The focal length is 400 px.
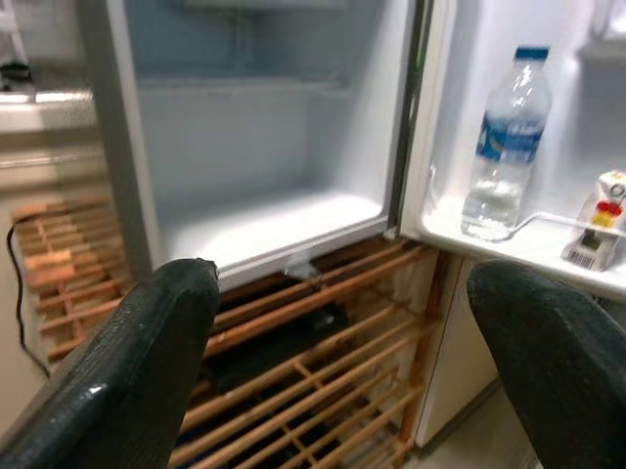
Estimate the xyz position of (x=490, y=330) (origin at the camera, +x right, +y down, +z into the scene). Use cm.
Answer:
(3.9, 2.2, 9.0)

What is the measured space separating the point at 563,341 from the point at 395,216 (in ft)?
1.851

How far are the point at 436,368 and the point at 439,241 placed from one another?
16.64 inches

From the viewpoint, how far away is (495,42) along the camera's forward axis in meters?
0.454

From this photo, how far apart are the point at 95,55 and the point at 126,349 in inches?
13.02

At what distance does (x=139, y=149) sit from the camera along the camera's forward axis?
361mm

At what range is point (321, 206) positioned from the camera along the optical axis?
0.643 metres

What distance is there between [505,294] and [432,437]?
1045mm

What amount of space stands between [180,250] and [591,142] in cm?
49.0

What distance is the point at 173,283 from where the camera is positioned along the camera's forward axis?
0.250 ft

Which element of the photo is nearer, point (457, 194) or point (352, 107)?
point (457, 194)

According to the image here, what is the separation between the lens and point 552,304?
7.1 centimetres

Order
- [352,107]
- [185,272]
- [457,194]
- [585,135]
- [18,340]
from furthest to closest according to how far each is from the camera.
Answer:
1. [18,340]
2. [352,107]
3. [457,194]
4. [585,135]
5. [185,272]

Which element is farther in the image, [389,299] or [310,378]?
[389,299]

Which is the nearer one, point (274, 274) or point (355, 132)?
point (274, 274)

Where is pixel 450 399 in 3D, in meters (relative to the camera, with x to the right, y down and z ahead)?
(0.304, 0.376, 0.908)

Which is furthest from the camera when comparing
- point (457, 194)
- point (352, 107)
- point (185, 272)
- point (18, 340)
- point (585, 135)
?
point (18, 340)

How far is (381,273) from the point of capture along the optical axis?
55.8 centimetres

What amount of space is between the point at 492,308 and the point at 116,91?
34.6 centimetres

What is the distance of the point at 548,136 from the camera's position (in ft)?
1.484

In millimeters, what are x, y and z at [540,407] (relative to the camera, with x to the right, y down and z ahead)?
(41, 32, 74)

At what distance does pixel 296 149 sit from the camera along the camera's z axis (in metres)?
0.711

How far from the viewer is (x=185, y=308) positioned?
76mm
